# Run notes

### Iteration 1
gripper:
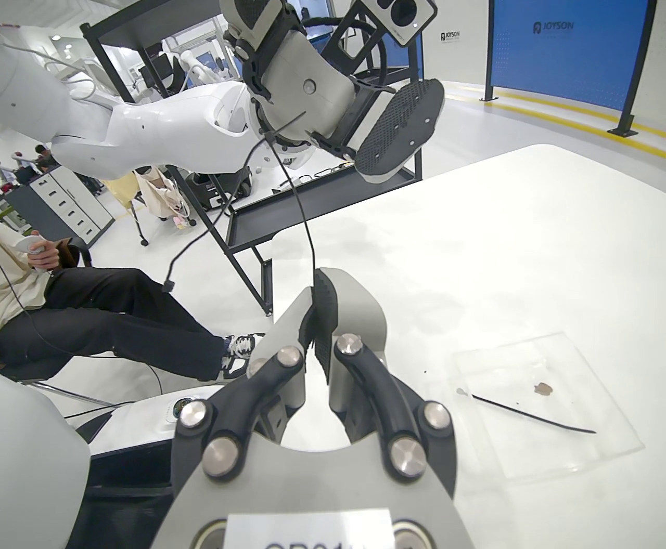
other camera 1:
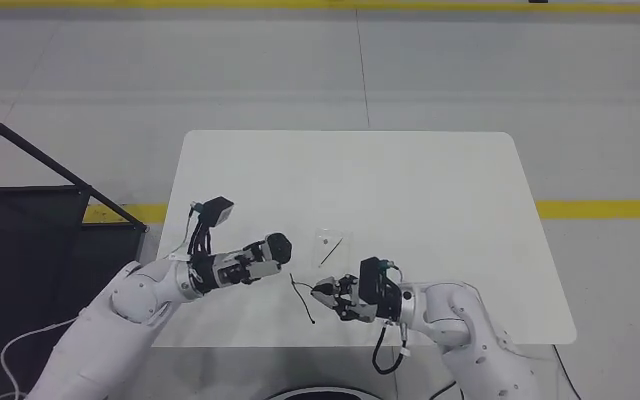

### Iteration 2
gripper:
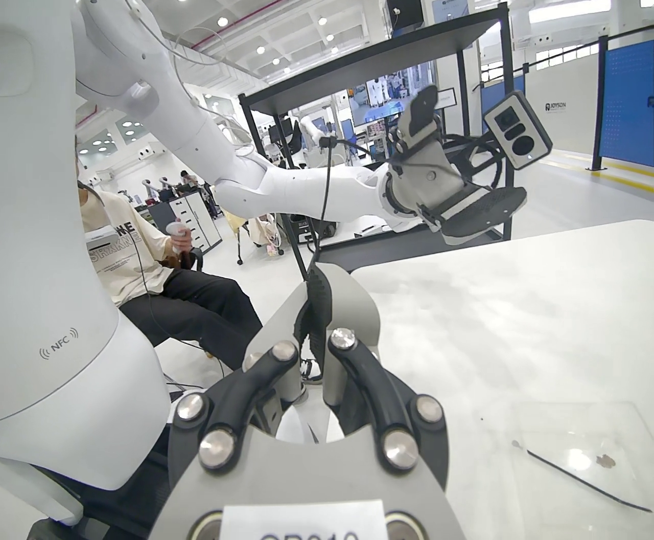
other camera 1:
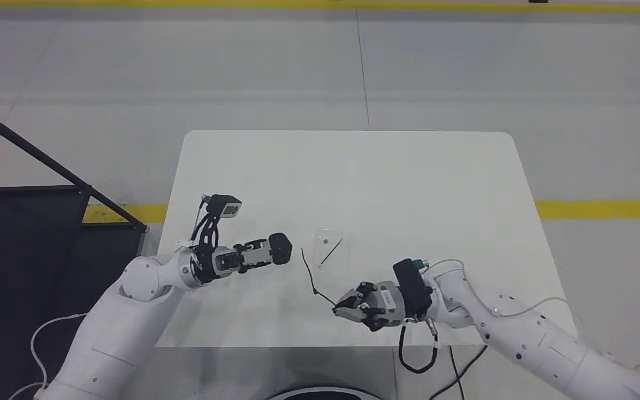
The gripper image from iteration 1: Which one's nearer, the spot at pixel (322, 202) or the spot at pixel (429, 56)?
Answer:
the spot at pixel (322, 202)
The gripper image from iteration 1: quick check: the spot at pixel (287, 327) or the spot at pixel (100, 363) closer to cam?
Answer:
the spot at pixel (287, 327)
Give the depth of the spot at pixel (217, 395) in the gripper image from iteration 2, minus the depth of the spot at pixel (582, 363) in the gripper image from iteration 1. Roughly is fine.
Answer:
-14 cm
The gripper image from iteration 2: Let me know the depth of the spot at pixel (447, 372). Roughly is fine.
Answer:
28 cm
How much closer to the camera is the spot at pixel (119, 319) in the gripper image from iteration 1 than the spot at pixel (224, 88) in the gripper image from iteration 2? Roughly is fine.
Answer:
340 cm
